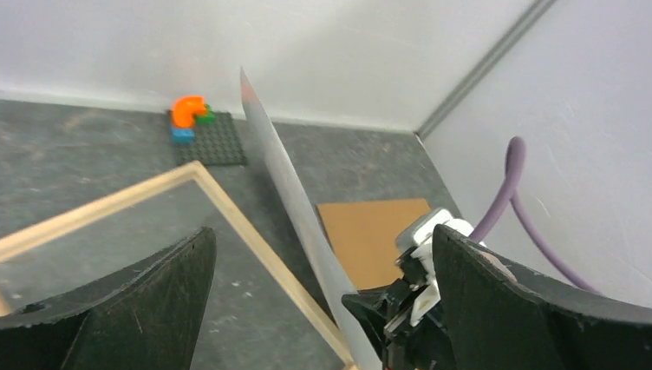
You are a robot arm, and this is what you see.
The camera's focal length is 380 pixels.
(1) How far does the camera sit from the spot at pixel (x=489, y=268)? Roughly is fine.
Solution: roughly 98 millimetres
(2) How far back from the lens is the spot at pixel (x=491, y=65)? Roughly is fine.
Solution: roughly 903 millimetres
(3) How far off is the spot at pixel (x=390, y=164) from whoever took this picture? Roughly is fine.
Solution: roughly 924 millimetres
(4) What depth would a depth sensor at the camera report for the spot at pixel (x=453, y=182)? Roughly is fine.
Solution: roughly 1000 millimetres
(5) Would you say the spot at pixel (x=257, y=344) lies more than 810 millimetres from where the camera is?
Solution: no
